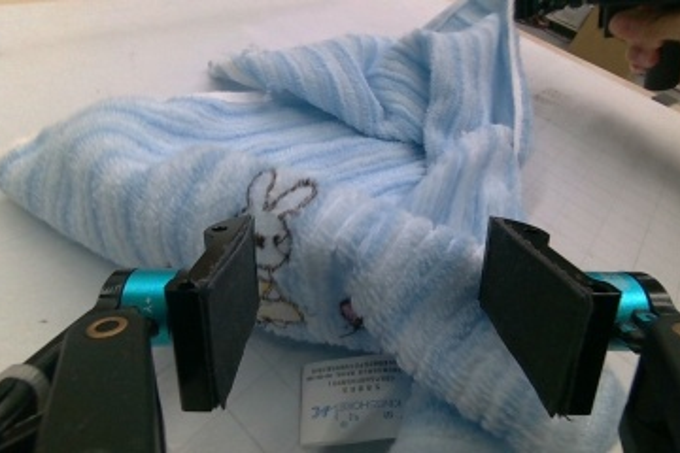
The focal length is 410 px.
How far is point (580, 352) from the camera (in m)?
0.069
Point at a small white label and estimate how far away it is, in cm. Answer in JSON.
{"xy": [356, 387], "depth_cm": 14.1}
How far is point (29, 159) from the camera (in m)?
0.155
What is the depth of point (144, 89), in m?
0.245
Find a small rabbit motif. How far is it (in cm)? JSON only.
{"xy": [276, 202], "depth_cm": 11.8}
